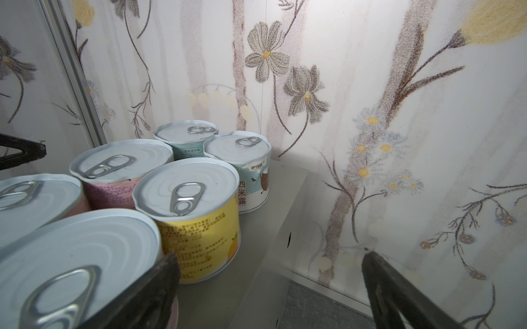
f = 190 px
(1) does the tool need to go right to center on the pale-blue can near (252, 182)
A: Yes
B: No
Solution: B
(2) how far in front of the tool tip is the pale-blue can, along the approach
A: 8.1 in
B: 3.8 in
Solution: B
